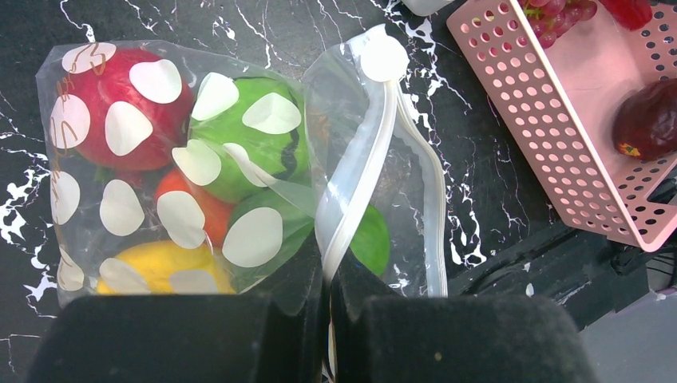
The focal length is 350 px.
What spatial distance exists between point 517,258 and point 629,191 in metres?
0.141

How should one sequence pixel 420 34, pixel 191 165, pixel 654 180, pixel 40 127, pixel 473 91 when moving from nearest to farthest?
pixel 191 165 < pixel 40 127 < pixel 420 34 < pixel 473 91 < pixel 654 180

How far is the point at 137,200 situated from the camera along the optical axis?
0.603 feet

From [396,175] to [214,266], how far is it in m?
0.209

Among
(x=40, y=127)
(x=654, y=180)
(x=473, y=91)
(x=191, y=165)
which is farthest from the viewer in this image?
(x=654, y=180)

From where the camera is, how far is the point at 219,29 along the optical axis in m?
0.264

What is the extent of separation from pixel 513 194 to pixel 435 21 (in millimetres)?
195

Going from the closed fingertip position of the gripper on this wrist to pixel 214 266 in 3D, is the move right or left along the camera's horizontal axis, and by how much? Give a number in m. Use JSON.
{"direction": "left", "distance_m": 0.059}

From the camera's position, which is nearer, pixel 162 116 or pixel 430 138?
pixel 162 116

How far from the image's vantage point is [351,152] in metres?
0.136

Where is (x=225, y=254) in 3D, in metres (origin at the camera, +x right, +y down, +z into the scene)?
(-0.055, 0.031, 0.177)

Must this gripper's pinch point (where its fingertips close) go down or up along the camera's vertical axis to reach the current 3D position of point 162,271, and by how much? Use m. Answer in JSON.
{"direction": "down", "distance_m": 0.023}

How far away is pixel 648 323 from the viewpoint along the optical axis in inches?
18.01

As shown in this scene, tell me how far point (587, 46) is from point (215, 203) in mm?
427

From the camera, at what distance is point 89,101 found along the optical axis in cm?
17.1

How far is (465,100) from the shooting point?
337mm

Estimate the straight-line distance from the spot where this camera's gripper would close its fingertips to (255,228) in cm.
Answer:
4.4

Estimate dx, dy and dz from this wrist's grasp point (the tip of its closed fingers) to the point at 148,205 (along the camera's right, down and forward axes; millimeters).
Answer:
(-96, -12, 35)

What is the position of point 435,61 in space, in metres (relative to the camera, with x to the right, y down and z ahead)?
(0.097, -0.125, 0.323)

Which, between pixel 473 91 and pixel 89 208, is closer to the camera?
pixel 89 208

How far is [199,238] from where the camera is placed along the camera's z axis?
179 millimetres

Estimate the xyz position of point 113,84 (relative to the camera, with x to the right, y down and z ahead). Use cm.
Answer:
(-10.9, -5.5, 17.0)

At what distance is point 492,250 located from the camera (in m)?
0.366

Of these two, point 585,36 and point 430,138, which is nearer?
point 430,138

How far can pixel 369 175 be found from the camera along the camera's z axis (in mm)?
118

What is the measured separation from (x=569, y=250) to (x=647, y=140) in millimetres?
141

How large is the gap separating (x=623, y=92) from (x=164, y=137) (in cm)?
48.7
